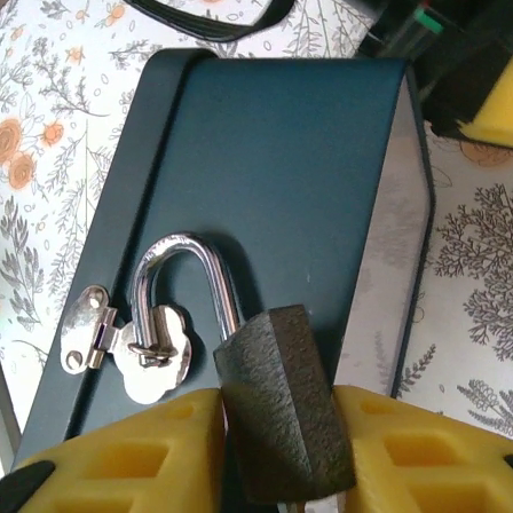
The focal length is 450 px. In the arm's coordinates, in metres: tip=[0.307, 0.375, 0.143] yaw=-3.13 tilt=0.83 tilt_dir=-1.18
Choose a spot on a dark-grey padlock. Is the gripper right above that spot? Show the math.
Dark-grey padlock: pixel (276, 393)
Spot straight below the gripper: (276, 408)
Error right in the image ≈ 0.008 m
Error up in the image ≈ 0.003 m
Image right, in the arm's axes = (cos(yaw), sin(yaw)) = (cos(-3.13), sin(-3.13)) = (-1.000, -0.012)
Image up, in the arm's axes = (-sin(yaw), cos(yaw)) = (0.012, -1.000)
Move = error right * image right + error up * image up = 0.008 * (-1.000, -0.012) + 0.003 * (0.012, -1.000) = (-0.008, -0.003) m
New position = tip + move = (0.307, 0.375) + (-0.008, -0.003) = (0.299, 0.372) m
Distance to move = sqrt((-0.008)^2 + (-0.003)^2) = 0.009 m
Lined up (within 0.02 m)? 0.009 < 0.02, so yes
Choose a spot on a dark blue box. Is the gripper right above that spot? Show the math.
Dark blue box: pixel (279, 148)
Spot straight below the gripper: (276, 408)
Error right in the image ≈ 0.003 m
Error up in the image ≈ 0.059 m
Image right, in the arm's axes = (cos(yaw), sin(yaw)) = (cos(-3.13), sin(-3.13)) = (-1.000, -0.012)
Image up, in the arm's axes = (-sin(yaw), cos(yaw)) = (0.012, -1.000)
Move = error right * image right + error up * image up = 0.003 * (-1.000, -0.012) + 0.059 * (0.012, -1.000) = (-0.002, -0.059) m
New position = tip + move = (0.307, 0.375) + (-0.002, -0.059) = (0.305, 0.316) m
Distance to move = sqrt((-0.002)^2 + (-0.059)^2) = 0.059 m
Lined up (within 0.02 m)? 0.059 >= 0.02, so no
